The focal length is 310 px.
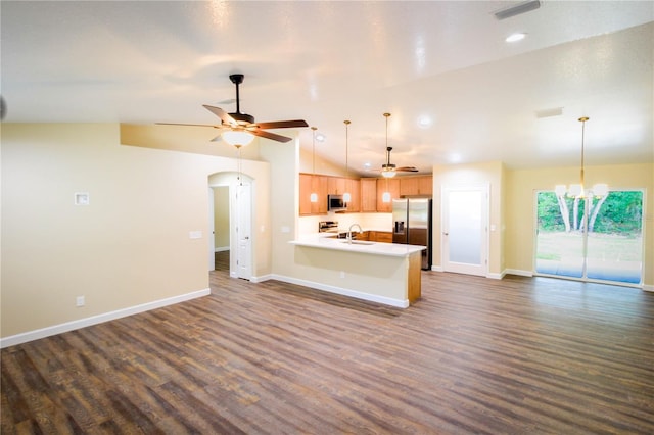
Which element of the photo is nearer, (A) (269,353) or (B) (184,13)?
(B) (184,13)

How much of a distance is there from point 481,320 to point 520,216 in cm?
391

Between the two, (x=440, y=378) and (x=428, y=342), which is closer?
(x=440, y=378)

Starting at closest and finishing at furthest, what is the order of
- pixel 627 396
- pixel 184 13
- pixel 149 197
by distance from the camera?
pixel 184 13 → pixel 627 396 → pixel 149 197

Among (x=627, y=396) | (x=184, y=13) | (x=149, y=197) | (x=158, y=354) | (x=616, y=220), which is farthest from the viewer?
(x=616, y=220)

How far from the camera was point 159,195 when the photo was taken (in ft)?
16.2

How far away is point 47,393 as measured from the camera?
2746 millimetres

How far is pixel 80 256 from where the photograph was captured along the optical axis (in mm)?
4188

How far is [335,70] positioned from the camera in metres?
2.81

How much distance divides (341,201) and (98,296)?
18.1 feet

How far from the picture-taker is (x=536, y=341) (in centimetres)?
375

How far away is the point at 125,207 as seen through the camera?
14.9ft

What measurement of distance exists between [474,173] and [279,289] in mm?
5116

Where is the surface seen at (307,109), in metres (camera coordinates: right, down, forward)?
(-0.30, -1.64, 4.71)

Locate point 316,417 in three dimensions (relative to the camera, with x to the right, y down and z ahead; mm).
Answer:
(-84, 1564, 2422)

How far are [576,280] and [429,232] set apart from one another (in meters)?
3.19

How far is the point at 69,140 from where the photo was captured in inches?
159

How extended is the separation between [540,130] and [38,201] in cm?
721

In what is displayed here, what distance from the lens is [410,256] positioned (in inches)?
201

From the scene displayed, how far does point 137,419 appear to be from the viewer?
2.40m

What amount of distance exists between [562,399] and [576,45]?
123 inches

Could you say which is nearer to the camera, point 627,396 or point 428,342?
point 627,396

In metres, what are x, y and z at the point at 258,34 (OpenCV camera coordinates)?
(-0.47, -1.25, 2.11)
